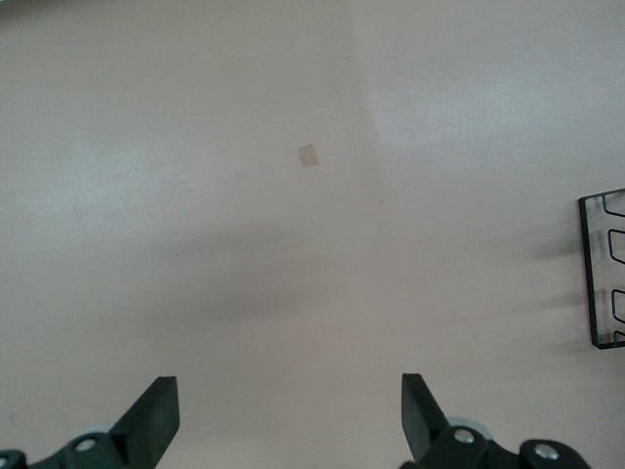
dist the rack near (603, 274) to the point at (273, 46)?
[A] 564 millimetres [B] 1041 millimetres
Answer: [A]
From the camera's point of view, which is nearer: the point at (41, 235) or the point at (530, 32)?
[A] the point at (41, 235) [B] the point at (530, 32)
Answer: [B]
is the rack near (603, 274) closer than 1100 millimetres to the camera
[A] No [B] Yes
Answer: [B]
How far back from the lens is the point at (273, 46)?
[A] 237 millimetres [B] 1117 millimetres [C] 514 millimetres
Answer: [C]
